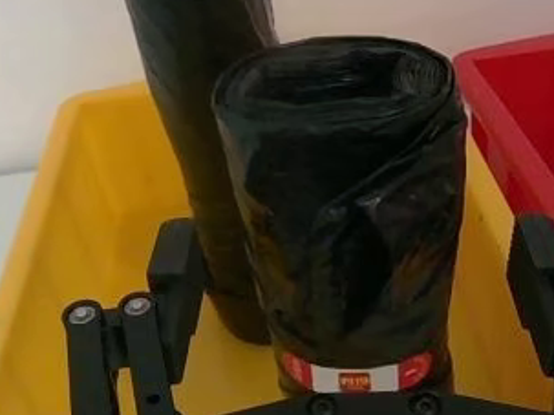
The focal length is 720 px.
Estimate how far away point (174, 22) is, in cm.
21.5
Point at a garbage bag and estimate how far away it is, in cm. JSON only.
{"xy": [346, 178], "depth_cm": 13.4}
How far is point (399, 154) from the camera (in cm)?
13.2
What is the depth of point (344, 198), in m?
0.13
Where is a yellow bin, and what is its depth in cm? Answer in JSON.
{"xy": [24, 322], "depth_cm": 25.0}
